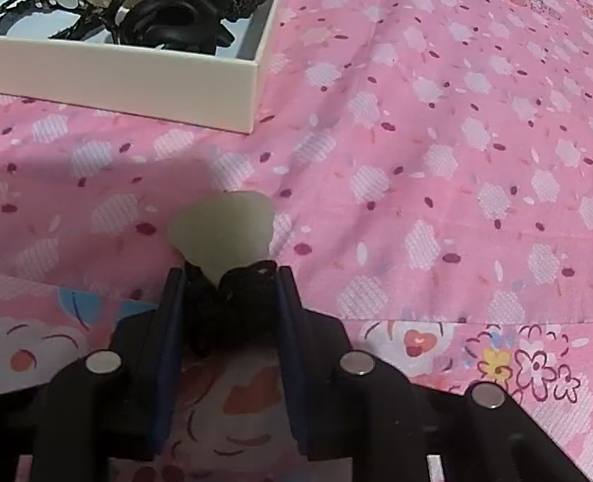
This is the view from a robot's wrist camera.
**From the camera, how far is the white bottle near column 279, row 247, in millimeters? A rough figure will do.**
White bottle not visible.

**Say the depth of point column 538, row 93. Answer in millimeters. A rough figure will do.**
201 mm.

**Where in the image do you see the pink floral bedspread, and how far from the camera (in millimeters)?**
column 476, row 127, 179 mm

**What is the depth value of the white tray near column 112, row 88, in millimeters? A rough figure will do.**
148 mm.

